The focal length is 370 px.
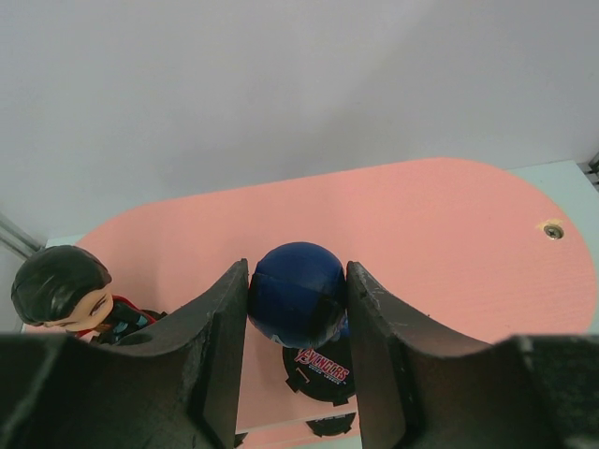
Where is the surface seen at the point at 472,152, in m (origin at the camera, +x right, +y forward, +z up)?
(0.327, 0.702, 0.144)

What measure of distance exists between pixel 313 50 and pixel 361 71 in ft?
0.26

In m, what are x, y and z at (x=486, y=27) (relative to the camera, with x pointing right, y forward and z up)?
(0.249, 0.491, 0.271)

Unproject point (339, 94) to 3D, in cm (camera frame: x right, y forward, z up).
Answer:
(5.5, 54.7, 20.0)

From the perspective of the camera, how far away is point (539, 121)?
0.66 metres

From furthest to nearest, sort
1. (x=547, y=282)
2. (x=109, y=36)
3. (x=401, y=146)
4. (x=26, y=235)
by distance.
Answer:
(x=26, y=235), (x=401, y=146), (x=109, y=36), (x=547, y=282)

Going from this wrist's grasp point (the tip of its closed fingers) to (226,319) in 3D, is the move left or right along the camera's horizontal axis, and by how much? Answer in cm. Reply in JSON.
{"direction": "left", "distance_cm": 1.9}

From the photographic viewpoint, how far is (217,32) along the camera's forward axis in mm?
446

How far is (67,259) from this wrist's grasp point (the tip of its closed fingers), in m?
0.11

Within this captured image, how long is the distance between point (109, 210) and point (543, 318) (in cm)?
69.8

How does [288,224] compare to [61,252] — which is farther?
[288,224]

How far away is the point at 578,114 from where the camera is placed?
65.7 centimetres

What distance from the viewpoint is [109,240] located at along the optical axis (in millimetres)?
285

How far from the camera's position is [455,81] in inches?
21.99

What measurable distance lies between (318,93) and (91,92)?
31.3cm

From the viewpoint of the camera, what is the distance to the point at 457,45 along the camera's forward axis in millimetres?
507

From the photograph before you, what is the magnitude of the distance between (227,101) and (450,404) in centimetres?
53.7

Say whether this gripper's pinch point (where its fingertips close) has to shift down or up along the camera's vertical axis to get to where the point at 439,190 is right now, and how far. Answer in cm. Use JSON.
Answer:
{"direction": "up", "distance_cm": 4.8}

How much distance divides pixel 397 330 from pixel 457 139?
66.9 centimetres

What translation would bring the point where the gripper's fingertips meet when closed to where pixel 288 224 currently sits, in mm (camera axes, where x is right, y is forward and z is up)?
(-9, 135, 20)

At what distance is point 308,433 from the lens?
35.1cm

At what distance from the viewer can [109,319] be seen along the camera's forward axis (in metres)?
0.20

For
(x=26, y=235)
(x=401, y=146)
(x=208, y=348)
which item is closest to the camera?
(x=208, y=348)

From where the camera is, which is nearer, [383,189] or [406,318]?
[406,318]

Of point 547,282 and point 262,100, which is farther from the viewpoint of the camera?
point 262,100

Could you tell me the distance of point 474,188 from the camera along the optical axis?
29.3cm

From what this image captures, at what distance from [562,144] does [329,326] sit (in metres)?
0.80
